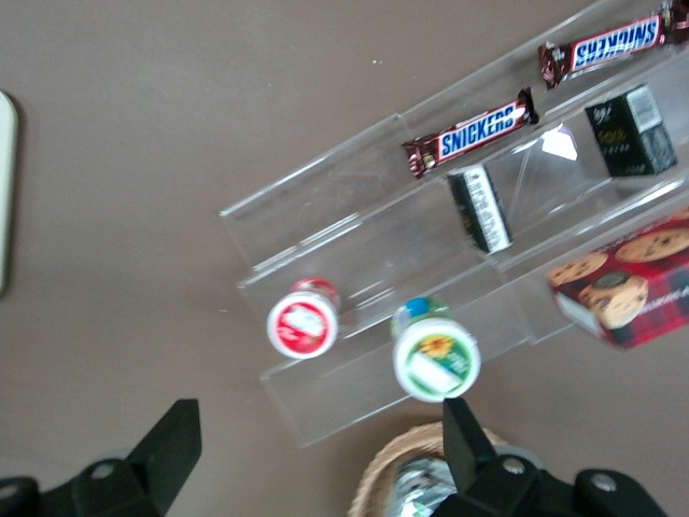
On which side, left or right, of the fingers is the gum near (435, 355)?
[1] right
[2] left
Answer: 1
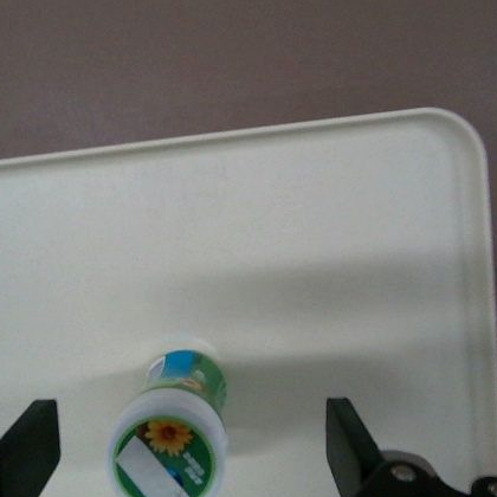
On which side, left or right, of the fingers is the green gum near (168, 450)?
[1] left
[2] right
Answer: 1
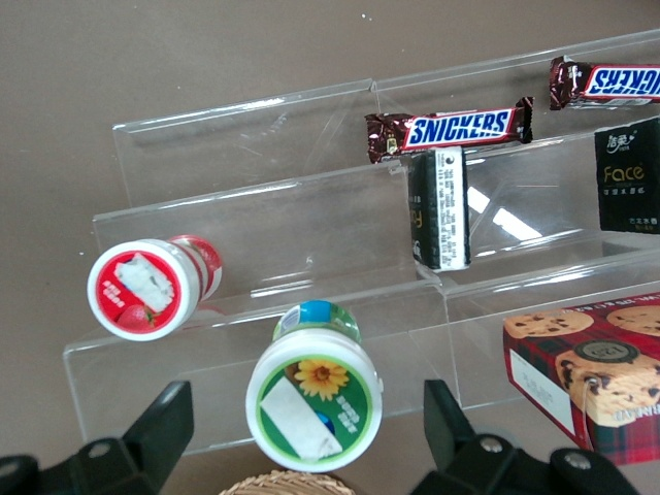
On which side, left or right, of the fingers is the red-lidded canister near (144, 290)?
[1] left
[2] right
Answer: 1
